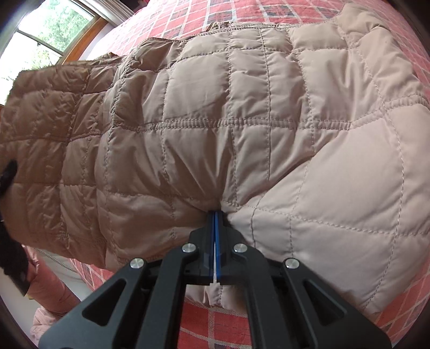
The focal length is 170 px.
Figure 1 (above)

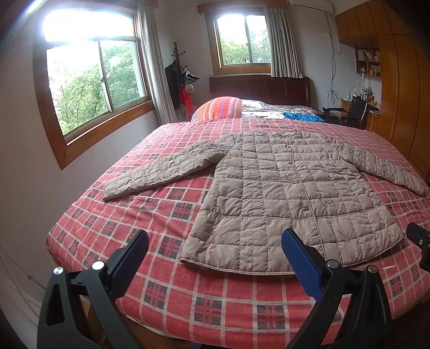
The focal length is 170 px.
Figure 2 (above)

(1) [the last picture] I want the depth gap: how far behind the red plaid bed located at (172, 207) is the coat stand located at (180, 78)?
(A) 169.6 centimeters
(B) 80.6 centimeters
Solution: A
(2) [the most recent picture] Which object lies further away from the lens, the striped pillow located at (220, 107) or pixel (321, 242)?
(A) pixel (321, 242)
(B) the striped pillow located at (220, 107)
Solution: B
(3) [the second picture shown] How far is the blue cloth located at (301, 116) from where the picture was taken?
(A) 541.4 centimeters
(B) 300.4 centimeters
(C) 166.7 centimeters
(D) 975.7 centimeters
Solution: C
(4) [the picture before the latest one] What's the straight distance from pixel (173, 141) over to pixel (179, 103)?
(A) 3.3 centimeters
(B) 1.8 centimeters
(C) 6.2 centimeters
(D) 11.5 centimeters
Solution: A
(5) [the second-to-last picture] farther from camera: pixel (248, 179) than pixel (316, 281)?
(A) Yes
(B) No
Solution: A
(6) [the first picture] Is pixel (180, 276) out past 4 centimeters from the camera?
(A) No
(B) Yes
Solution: B
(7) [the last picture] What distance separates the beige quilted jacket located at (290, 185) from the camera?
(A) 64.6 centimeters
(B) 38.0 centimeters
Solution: B
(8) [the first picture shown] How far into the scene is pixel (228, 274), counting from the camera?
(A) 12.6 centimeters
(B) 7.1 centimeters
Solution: B
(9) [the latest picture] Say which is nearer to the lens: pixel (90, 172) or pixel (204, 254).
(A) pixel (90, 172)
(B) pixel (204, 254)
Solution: B
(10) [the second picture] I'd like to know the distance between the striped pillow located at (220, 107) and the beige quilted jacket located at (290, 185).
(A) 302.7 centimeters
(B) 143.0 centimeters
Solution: B
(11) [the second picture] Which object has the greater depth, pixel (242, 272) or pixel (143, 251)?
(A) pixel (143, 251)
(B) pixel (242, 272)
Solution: B
